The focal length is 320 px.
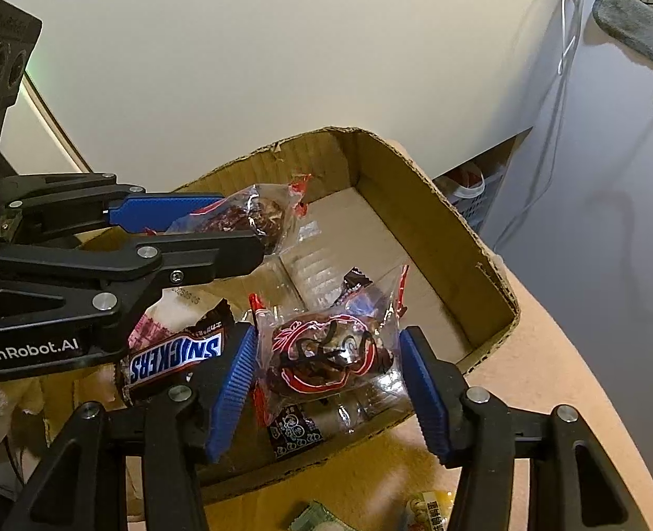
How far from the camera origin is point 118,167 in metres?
0.186

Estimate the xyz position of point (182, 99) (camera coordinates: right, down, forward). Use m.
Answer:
(-0.096, -0.109, 0.178)

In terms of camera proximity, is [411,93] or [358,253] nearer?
[358,253]

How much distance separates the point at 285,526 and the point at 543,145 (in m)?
0.654

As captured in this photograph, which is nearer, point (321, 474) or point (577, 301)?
point (321, 474)

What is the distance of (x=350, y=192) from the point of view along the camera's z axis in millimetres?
244

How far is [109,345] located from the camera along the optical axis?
0.221 ft

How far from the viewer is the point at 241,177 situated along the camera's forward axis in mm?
203

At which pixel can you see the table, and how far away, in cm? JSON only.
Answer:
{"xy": [574, 374], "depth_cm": 15.7}

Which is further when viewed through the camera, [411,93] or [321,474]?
[411,93]

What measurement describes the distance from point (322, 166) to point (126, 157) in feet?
0.467

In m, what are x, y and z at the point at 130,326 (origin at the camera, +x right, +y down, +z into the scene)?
(-0.053, 0.017, 0.075)

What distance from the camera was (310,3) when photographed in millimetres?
166

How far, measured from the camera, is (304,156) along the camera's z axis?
0.698 feet

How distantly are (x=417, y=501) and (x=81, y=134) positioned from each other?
29.4 cm

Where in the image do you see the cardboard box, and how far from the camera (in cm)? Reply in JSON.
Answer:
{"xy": [474, 255], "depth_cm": 14.8}

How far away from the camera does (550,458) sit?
5.2 centimetres

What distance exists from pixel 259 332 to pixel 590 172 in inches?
23.11

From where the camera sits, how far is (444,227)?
0.543 ft
